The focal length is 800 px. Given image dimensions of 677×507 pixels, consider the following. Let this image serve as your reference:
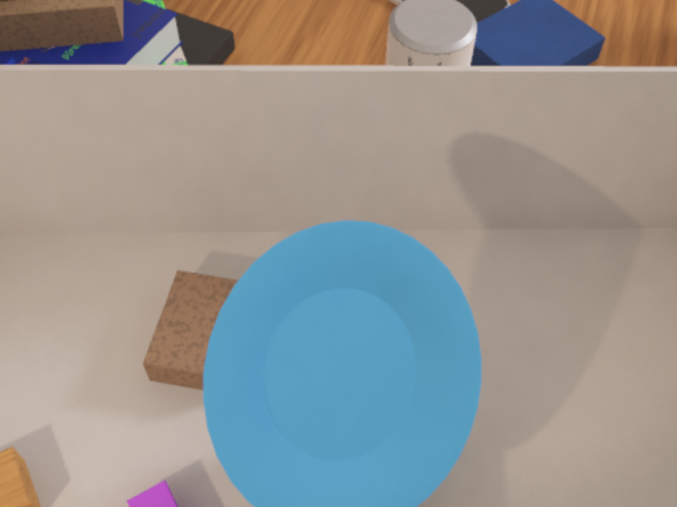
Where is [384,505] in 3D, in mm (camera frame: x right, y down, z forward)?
(25, 134, 428)

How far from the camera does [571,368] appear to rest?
562 mm

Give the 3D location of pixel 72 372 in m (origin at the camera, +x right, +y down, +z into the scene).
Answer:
(-0.182, 0.082, 0.559)

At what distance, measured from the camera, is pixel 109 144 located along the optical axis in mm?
543

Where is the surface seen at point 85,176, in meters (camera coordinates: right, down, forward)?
(-0.177, -0.054, 0.570)

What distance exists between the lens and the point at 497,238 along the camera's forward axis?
0.62 m

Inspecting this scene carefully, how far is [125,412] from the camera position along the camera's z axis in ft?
1.78

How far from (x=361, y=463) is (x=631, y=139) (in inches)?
11.54

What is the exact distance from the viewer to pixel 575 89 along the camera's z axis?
0.51 meters

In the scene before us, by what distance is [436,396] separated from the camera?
452 mm

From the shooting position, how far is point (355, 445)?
0.43 metres

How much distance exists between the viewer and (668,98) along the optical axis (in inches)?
20.23

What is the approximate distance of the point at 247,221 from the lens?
24.27 inches
